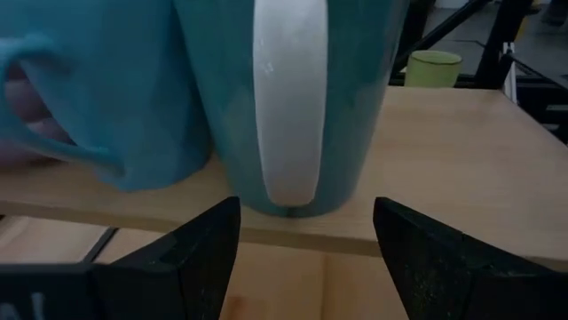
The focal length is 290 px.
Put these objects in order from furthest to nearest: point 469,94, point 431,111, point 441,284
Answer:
point 469,94, point 431,111, point 441,284

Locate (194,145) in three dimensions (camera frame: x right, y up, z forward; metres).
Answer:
(-0.052, 0.010, 0.165)

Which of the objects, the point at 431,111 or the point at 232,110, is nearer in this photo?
the point at 232,110

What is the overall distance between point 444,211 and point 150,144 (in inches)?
6.05

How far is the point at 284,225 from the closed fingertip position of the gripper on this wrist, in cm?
3.4

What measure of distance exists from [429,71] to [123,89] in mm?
496

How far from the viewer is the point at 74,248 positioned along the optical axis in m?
0.308

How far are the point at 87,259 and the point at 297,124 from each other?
32.8 cm

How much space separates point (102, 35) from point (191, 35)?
1.47 inches

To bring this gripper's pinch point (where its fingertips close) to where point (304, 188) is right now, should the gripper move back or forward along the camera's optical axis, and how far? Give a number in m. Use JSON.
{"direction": "back", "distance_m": 0.024}

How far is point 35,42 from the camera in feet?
0.336

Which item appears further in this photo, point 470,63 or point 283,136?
point 470,63

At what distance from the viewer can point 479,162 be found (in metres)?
0.180

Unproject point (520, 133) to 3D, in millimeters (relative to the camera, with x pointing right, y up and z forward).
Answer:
(170, 21, 207)

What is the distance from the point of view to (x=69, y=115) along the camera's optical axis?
129mm

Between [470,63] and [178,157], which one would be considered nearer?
[178,157]

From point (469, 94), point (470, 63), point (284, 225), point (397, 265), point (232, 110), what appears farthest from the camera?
point (470, 63)

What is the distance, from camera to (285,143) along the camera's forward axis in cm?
7.3

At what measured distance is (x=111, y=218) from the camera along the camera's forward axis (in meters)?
0.150

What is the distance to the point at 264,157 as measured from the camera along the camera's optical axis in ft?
0.255

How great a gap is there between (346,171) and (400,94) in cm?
17.2

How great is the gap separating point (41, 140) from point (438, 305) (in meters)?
0.141

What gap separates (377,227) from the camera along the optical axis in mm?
105

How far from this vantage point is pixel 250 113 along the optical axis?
0.356 ft

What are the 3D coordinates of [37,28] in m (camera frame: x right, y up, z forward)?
(-0.091, 0.049, 0.104)

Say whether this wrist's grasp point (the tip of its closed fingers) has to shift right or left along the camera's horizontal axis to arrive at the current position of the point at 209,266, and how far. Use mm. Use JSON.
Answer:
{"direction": "left", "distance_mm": 30}

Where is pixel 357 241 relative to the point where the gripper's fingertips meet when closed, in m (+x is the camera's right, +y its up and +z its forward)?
(0.023, -0.017, 0.023)
